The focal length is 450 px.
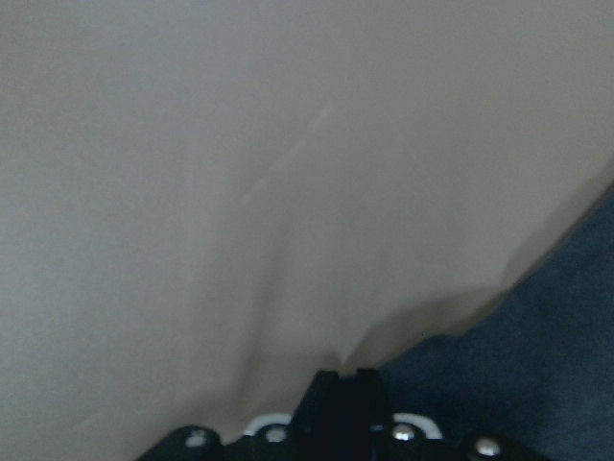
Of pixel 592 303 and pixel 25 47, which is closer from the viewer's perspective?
pixel 25 47

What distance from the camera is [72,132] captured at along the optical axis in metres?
0.15

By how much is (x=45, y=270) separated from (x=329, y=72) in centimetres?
12.6

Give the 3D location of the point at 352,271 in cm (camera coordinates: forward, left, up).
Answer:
(17.3, -1.8, -1.5)

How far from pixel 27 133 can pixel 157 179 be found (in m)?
0.04

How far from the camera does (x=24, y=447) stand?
0.14 meters

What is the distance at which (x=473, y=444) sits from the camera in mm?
103

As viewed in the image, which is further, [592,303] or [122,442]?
[592,303]

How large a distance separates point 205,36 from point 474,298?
0.15m

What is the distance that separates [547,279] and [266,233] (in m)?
0.12

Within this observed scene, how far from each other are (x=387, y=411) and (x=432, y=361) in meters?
0.06

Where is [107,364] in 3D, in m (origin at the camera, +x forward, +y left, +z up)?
(0.147, 0.066, -0.043)

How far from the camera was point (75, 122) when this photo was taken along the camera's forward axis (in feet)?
0.50

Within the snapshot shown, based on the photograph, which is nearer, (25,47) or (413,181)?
(25,47)

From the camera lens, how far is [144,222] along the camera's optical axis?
0.15m

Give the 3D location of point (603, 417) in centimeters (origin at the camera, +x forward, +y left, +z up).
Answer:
(16.6, -11.1, -6.9)

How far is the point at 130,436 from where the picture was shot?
0.483 ft

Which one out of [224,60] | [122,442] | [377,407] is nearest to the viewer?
[377,407]

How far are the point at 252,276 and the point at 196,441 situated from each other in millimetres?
65

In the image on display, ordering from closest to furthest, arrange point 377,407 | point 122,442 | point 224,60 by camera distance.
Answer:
point 377,407, point 122,442, point 224,60

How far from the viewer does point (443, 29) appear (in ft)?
0.64

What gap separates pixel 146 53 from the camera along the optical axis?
0.16m

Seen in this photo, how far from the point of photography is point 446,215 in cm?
18.5
